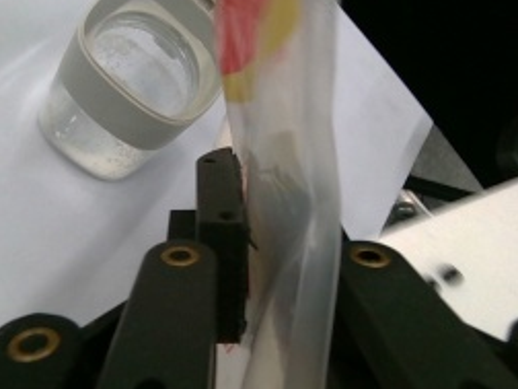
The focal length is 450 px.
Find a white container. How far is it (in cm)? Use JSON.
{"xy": [116, 105], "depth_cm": 20.8}
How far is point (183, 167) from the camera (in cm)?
32.5
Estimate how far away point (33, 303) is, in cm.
25.4
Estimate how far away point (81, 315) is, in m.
0.264
